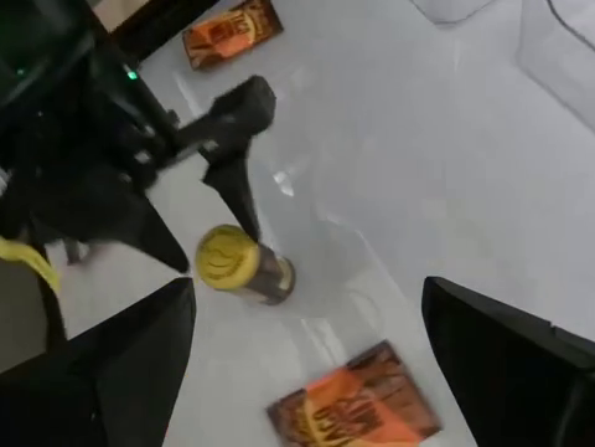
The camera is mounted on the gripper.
In the comparison between point column 180, row 21 and point column 517, row 65, the closer to the camera is point column 517, row 65.
Along the camera's viewing axis, point column 72, row 171 is 212 mm out.
The estimated depth of point column 562, row 360 from the camera is 64 mm.
From the lens, point column 563, row 215 is about 339 mm away.
The depth of point column 332, row 361 is 357 mm.
The distance between the lens and point column 53, row 167 is 212 mm.
